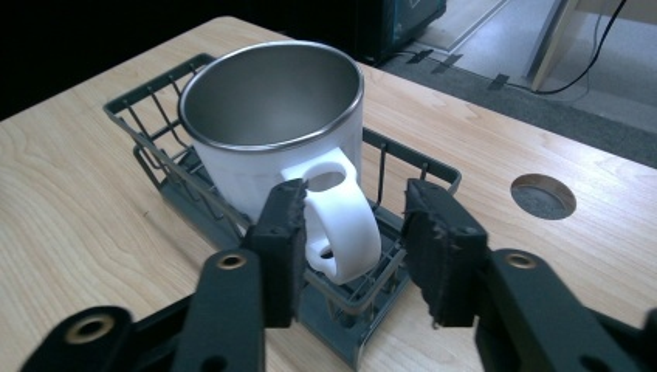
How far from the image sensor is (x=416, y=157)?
0.610 ft

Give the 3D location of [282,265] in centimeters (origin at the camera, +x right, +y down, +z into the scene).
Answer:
(-1.0, 1.7, 7.1)

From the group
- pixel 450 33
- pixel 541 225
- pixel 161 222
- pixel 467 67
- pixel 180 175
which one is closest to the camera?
pixel 180 175

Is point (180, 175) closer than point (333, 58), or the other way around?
point (333, 58)

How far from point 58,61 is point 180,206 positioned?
78.4 cm

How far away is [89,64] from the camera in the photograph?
0.850 m

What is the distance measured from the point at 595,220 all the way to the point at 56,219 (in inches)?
18.24

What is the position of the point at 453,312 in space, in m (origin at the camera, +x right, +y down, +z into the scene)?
(0.028, 0.029, 0.076)

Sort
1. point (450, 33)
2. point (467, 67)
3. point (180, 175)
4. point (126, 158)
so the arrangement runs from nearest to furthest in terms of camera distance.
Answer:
point (180, 175) < point (126, 158) < point (467, 67) < point (450, 33)

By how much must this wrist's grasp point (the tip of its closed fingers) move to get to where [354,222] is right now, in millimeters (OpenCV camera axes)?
(1, 7, 14)

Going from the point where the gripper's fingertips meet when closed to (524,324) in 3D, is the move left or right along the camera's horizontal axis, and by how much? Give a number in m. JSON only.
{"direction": "right", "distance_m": 0.022}

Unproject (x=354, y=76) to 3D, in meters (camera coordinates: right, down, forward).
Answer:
(0.012, -0.051, 0.158)

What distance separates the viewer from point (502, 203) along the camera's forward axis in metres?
0.280

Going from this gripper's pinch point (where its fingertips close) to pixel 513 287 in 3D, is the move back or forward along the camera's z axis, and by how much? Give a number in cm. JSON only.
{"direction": "back", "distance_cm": 5.2}

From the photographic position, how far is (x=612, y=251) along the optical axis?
9.64 inches

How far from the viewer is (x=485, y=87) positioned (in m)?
1.427

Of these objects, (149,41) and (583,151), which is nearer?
(583,151)

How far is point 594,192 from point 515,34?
1754 millimetres

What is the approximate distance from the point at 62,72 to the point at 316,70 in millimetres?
920

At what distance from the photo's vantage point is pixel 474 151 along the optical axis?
12.65 inches

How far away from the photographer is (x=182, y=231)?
28.8 centimetres

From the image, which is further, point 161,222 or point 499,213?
point 161,222

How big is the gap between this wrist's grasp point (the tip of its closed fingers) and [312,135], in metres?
0.035

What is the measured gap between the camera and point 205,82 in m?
0.168

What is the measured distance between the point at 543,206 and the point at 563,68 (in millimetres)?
1540

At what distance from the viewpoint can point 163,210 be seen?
1.001 ft

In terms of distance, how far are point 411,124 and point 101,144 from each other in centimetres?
34.0
